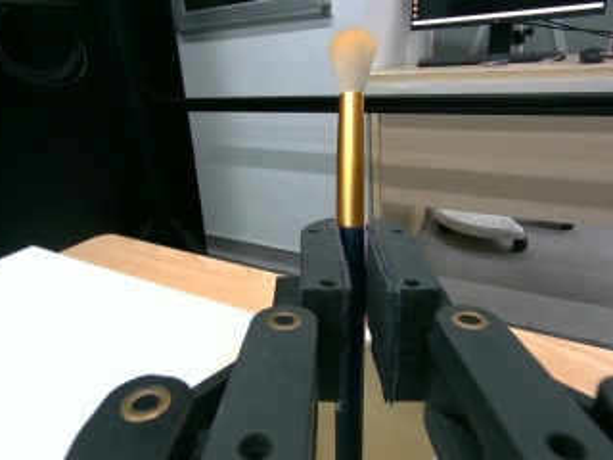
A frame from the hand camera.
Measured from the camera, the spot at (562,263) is 63.5 inches away.
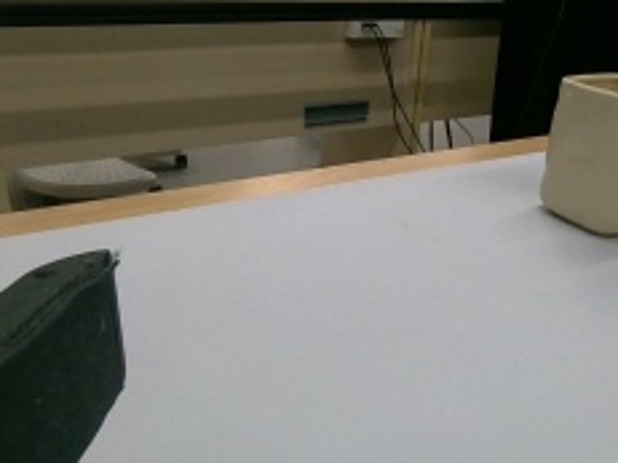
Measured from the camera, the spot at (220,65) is 58.3 inches away.
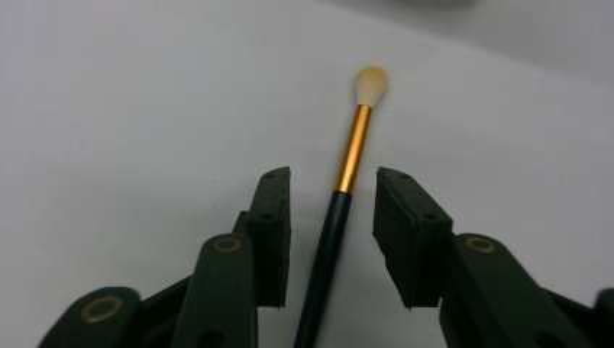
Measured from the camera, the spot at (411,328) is 4.5 inches away.
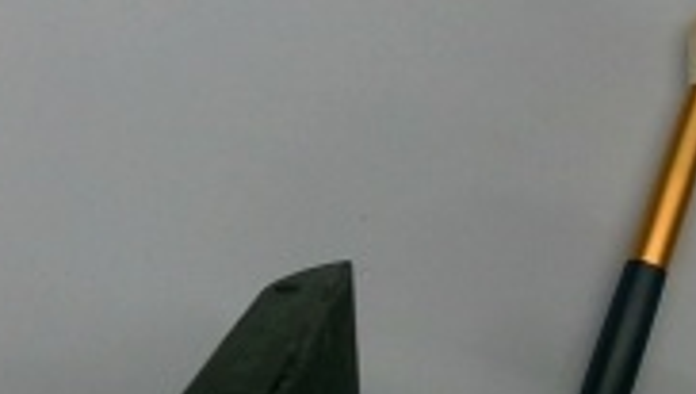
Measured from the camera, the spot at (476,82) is 5.9 inches away.
